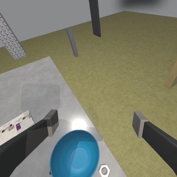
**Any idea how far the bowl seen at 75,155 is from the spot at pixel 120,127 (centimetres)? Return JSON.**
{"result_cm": 84.7}

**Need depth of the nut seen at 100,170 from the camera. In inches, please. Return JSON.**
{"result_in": 13.6}

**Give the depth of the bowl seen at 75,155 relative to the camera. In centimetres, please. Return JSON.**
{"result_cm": 40.5}

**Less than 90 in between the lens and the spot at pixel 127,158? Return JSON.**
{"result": true}

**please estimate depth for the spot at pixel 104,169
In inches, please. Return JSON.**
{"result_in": 14.1}

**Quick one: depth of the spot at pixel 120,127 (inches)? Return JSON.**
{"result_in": 44.4}

